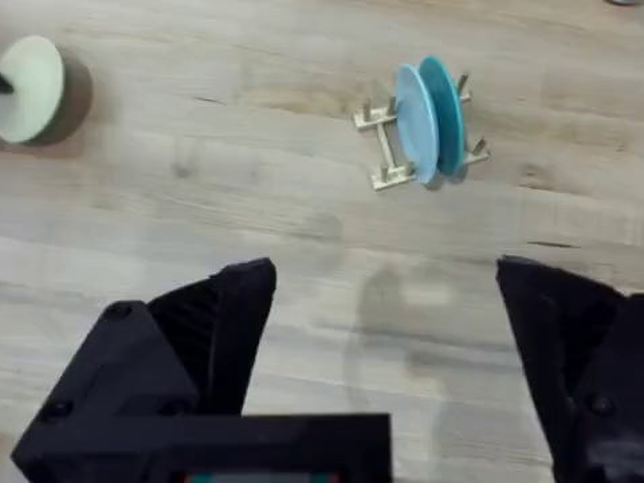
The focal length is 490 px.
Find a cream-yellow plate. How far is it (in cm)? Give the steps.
Position in the image: (23, 112)
Opposite edges: (16, 142), (40, 37)
Size in pixels = √((40 − 16)² + (142 − 37)²) = 108 px
Actual size ≈ 11.4 cm
Distance = focal length × actual size ÷ size in pixels = 490 × 11.4 ÷ 108 = 51.7 cm
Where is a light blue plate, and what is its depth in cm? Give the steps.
Position in the image: (417, 116)
Opposite edges: (412, 66), (422, 183)
Size in pixels = √((422 − 412)² + (183 − 66)²) = 117 px
Actual size ≈ 11.0 cm
Distance = focal length × actual size ÷ size in pixels = 490 × 11.0 ÷ 117 = 46.1 cm
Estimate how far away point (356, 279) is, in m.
0.522
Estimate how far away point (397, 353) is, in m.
0.516
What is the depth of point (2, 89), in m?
0.516
